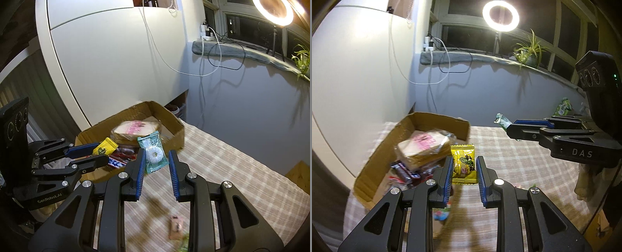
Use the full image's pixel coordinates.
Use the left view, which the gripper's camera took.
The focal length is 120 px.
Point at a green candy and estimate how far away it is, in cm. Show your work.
Pixel: (154, 154)
Edges: (147, 135), (158, 170)
Span in the image = √((158 - 147)² + (170 - 135)²) = 37 px
Physical span ≈ 4.0 cm
Depth = focal length · physical span / span in the image = 120 · 4.0 / 37 = 13.0 cm
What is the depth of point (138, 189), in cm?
7.0
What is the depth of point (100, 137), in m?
0.33
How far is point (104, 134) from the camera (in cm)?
33.7
